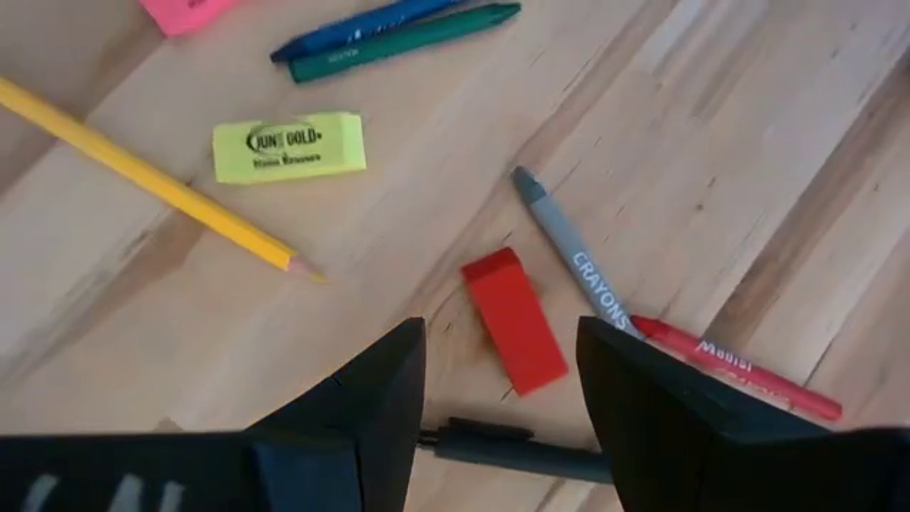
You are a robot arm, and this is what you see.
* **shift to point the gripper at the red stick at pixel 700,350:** 7.8cm to the right / 3.8cm down
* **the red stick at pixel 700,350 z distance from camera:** 17.3cm
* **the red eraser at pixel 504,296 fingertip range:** 5.2cm
